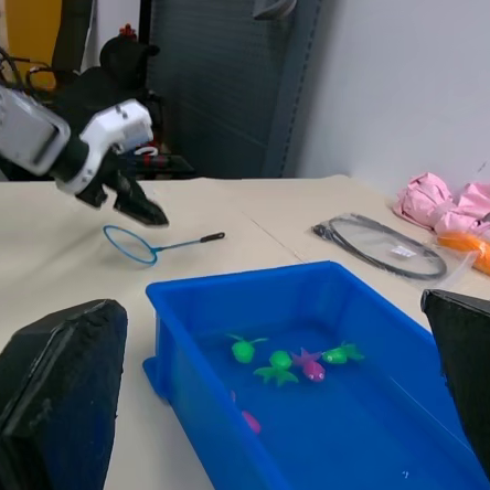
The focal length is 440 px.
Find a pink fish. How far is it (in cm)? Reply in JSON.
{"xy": [313, 370], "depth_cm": 36.5}
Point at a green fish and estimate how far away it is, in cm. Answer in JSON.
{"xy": [281, 363], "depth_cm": 36.8}
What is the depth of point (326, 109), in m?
1.04
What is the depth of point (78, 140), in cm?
43.1
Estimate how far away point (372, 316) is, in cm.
39.3
